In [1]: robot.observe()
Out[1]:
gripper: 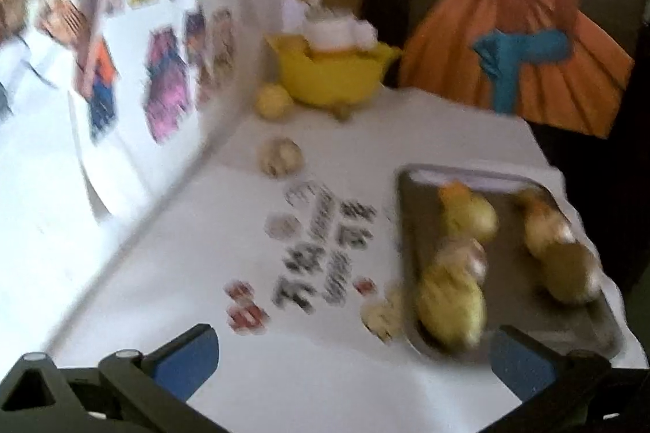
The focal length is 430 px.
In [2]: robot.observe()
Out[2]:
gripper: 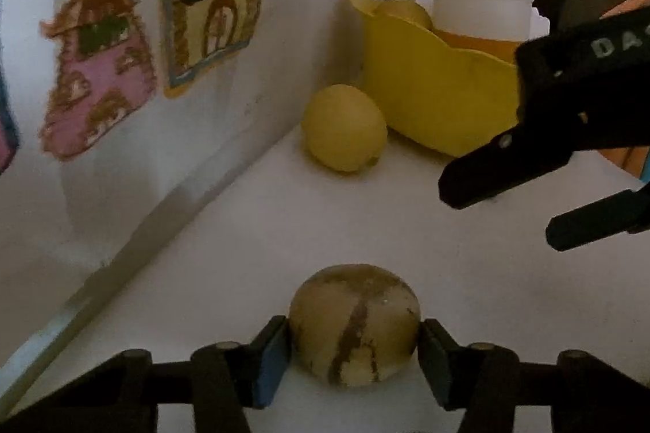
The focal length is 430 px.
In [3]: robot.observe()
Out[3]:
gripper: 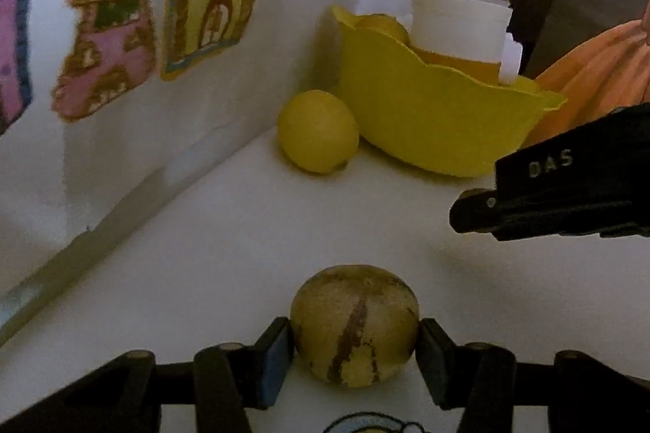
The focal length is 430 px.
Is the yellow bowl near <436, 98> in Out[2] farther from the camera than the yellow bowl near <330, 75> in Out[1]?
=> No.
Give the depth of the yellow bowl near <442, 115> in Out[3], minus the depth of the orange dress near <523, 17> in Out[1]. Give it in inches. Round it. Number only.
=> -23
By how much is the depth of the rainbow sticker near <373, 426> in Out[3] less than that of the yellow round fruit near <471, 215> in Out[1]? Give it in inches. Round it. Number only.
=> 10
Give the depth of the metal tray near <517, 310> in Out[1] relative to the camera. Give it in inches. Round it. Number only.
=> 14
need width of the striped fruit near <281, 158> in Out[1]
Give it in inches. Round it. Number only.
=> 2
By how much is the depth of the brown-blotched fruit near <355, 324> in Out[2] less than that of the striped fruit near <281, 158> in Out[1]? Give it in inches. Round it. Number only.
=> 13
